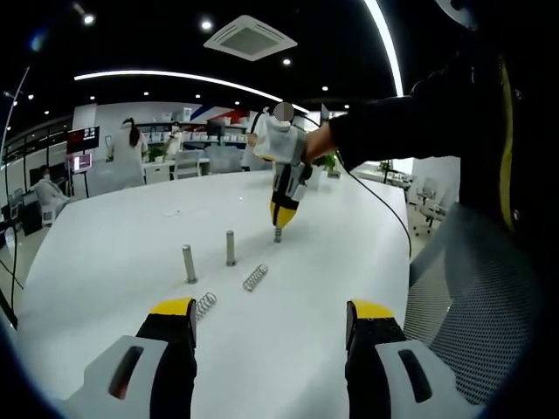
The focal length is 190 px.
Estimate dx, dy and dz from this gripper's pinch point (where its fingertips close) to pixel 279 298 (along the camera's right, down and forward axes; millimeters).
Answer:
(2, 49, 112)

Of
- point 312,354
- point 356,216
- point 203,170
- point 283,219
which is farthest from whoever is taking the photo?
point 203,170

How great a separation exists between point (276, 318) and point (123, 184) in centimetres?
133.1

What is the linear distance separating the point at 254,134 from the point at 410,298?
170.8cm

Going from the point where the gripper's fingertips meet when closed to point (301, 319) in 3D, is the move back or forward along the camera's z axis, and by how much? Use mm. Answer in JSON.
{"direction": "forward", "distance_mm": 79}

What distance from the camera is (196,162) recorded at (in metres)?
2.94

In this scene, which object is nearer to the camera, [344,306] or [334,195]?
[344,306]

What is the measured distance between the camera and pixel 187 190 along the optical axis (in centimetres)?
76.8

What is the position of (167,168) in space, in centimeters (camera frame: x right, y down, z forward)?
(-169.6, -76.4, 250.5)

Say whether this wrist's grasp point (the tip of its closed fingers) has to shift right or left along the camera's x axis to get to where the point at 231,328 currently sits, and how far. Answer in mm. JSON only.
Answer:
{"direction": "left", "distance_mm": 52}

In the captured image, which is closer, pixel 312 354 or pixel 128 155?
pixel 312 354

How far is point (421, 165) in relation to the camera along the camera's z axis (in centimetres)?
365.4

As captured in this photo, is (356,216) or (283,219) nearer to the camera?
(283,219)

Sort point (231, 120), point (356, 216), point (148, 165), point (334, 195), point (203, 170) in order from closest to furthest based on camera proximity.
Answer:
1. point (356, 216)
2. point (334, 195)
3. point (148, 165)
4. point (203, 170)
5. point (231, 120)

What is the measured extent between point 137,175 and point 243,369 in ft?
4.64

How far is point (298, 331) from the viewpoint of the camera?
178 mm

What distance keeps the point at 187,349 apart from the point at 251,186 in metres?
0.88

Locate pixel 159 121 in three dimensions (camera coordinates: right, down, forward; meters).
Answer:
(-3.296, -2.735, 4.023)

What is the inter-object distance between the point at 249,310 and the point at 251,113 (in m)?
6.89

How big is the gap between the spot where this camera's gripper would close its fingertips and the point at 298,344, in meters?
0.09

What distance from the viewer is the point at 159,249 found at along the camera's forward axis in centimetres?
30.6

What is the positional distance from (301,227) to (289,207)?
141 mm

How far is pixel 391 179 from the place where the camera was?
9.393ft

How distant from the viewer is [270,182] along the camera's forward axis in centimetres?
106.0

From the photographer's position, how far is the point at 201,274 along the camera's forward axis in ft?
0.85

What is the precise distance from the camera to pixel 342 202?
74.5 centimetres

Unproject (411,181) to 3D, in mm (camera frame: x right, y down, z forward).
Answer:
(2789, -734, 2950)
